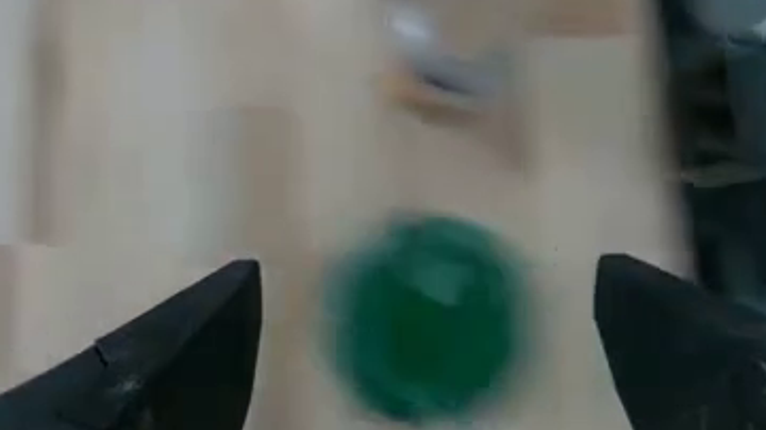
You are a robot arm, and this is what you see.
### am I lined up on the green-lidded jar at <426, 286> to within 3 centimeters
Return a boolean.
True

